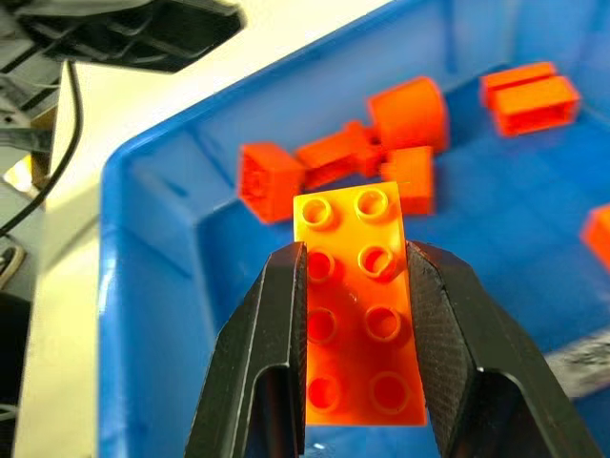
Say how far the orange brick at pixel (358,324) is from point (418,366). (Unit: cm) Answer: approx. 1.7cm
Please tell me the depth of the orange brick at pixel (358,324) as seen from the camera. (Unit: cm) Answer: approx. 9.1cm
What's the camera's distance to point (418,366), in cm? Answer: approx. 8.1cm
